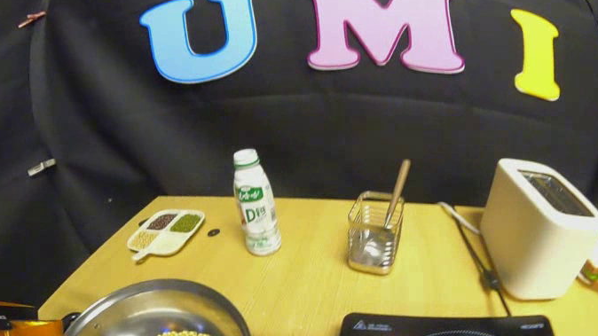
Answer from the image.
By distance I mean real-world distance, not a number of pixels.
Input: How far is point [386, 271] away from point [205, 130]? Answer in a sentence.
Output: Point [386, 271] and point [205, 130] sit about 0.623 metres from each other.
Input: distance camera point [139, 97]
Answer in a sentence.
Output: The range from the camera to point [139, 97] is 0.704 metres.
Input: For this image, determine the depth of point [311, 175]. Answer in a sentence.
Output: Point [311, 175] has a depth from the camera of 0.789 metres.
